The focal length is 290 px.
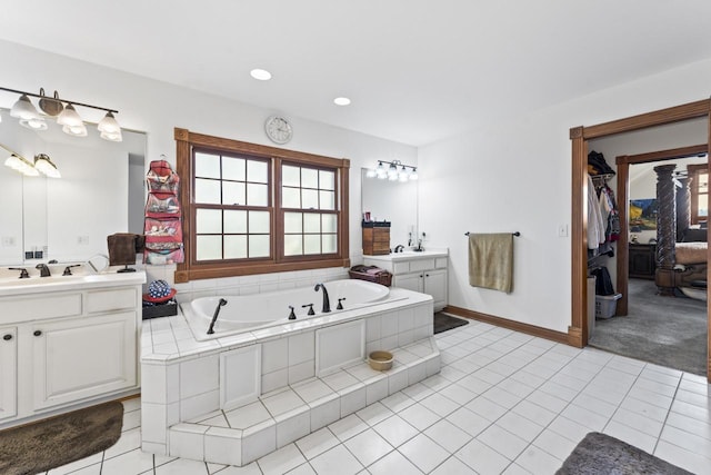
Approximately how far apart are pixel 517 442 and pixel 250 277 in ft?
8.67

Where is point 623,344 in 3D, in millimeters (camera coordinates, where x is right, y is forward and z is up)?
(2821, 3096, -1121)

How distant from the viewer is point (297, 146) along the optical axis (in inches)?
137

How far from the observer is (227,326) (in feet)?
6.77

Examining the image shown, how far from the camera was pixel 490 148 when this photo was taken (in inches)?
150

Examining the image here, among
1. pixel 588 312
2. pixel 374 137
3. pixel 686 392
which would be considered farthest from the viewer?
pixel 374 137

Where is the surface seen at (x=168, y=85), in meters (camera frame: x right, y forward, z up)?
(-1.72, 2.70, 1.40)

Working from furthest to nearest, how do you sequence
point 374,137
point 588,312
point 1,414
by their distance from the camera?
point 374,137
point 588,312
point 1,414

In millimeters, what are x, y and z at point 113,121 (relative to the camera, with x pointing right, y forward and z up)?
(-1910, 2328, 914)

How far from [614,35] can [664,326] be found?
358cm

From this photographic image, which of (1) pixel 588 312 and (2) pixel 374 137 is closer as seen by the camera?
(1) pixel 588 312

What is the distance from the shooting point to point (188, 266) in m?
2.83

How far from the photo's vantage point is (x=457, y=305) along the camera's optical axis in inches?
167

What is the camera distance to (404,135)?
421 centimetres

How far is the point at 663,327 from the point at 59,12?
638 centimetres

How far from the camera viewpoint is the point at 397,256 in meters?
3.87

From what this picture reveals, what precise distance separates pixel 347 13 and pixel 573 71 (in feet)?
6.66

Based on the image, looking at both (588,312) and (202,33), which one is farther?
(588,312)

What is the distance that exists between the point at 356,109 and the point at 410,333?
244 cm

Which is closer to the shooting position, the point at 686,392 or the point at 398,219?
the point at 686,392

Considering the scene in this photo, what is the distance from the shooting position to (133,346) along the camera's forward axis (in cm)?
216

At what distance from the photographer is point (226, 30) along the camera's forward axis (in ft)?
6.56

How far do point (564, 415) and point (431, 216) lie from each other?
9.88 ft
